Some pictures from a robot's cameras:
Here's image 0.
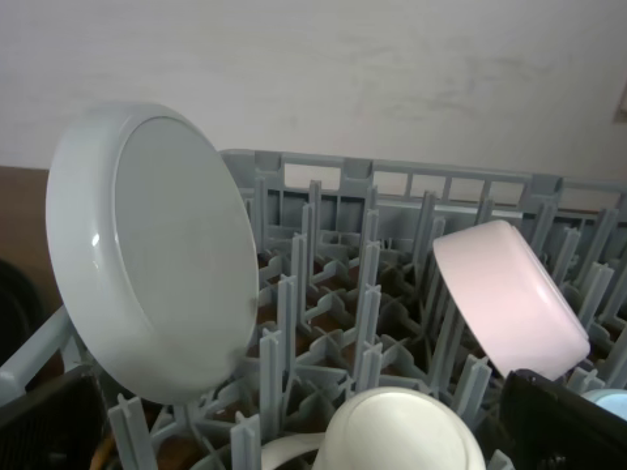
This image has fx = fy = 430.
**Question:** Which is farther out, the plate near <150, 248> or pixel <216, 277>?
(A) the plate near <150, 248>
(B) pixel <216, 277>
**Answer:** B

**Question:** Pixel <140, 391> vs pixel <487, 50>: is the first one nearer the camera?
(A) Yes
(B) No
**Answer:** A

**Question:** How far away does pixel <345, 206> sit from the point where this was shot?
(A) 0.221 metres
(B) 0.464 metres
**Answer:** B

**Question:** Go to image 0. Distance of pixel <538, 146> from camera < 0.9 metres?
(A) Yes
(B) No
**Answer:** A

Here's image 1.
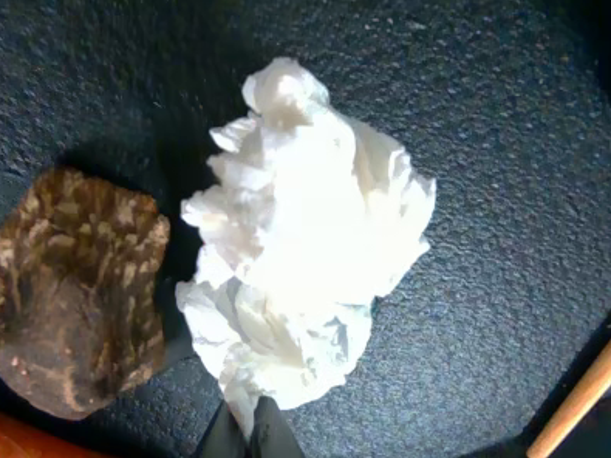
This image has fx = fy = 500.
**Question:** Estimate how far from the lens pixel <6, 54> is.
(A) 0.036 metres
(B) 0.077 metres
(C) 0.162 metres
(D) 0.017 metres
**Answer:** B

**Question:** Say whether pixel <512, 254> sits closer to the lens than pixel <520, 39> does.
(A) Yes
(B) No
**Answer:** B

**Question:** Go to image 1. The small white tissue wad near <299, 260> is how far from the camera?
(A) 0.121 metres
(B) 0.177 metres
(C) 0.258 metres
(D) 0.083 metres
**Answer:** D

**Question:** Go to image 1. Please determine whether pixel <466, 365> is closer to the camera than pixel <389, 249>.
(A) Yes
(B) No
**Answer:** B

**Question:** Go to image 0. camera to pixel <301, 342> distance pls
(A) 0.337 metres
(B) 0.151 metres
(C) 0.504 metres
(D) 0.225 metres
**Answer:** A

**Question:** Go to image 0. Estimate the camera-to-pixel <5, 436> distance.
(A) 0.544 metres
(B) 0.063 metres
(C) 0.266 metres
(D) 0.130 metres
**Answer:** B

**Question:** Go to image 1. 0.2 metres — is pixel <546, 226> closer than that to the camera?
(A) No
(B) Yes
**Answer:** B

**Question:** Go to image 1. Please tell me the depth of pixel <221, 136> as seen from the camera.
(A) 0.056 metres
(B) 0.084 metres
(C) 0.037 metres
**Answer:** B

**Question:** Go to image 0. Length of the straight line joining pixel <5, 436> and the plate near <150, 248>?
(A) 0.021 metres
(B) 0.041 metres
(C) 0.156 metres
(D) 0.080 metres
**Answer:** C

